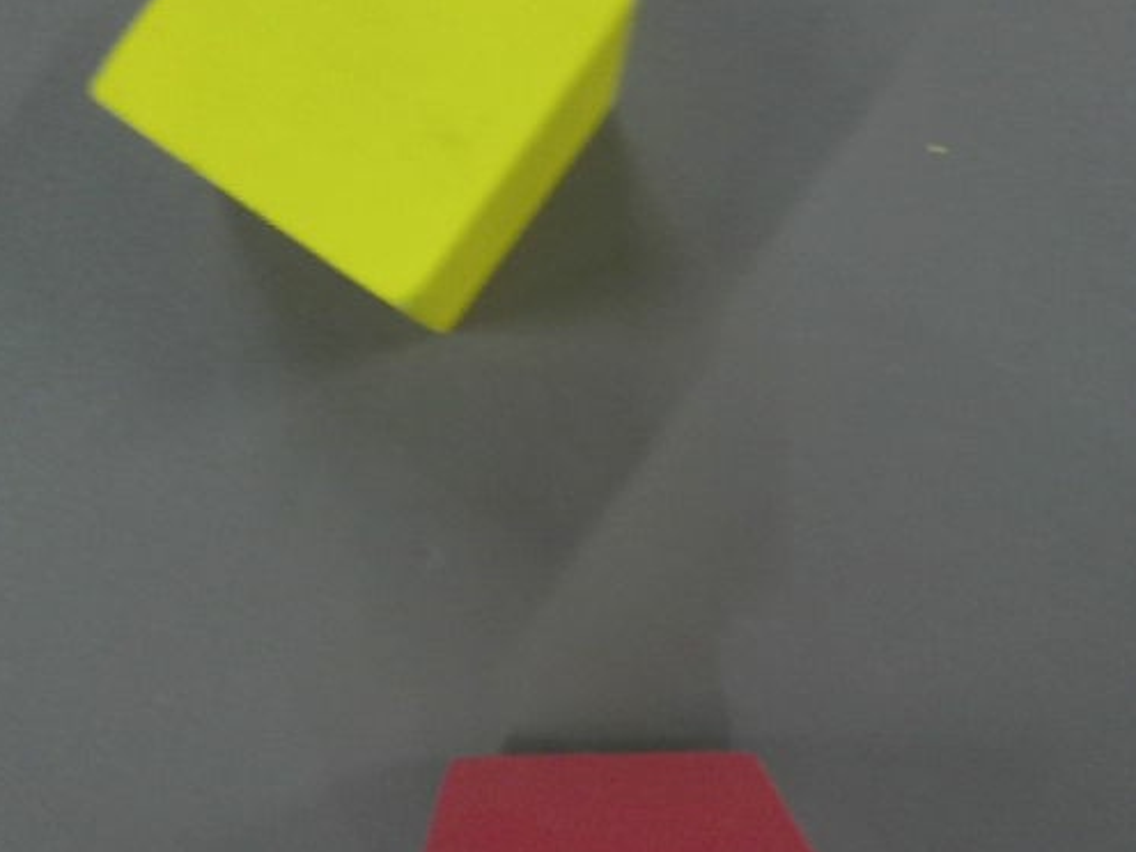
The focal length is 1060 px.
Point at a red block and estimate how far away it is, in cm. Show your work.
Position in the image: (657, 841)
Edge pixels: (428, 842), (804, 842)
Apparent size = 804 - 428 = 376 px
True size ≈ 4.9 cm
Distance = focal length * true size / apparent size = 1060 * 4.9 / 376 = 13.8 cm
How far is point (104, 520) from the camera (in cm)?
18.4
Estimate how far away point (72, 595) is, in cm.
18.4
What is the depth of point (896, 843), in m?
0.18
